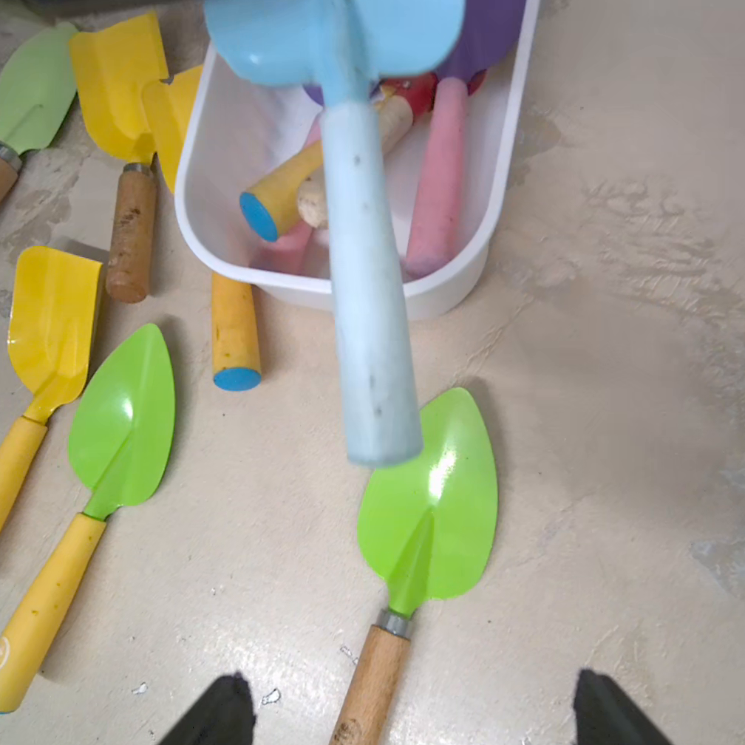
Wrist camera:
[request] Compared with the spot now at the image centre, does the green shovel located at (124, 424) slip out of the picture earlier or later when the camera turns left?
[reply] Later
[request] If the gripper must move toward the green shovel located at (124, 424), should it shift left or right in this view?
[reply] Left
